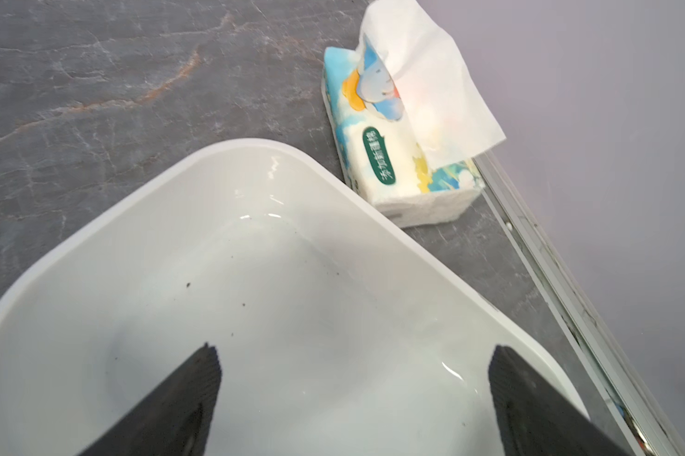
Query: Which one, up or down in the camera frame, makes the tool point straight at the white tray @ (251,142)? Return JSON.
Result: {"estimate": "up"}
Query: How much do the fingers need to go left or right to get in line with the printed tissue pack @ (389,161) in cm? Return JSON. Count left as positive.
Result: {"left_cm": -2.6}
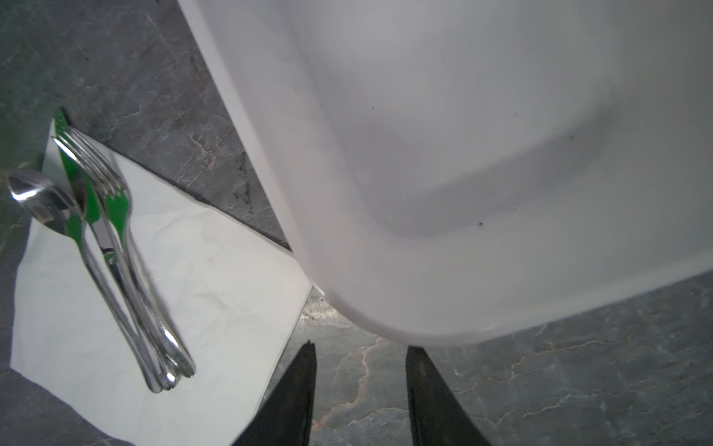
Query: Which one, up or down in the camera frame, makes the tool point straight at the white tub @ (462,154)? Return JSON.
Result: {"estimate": "up"}
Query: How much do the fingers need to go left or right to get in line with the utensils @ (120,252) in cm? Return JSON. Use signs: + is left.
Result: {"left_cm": 16.1}
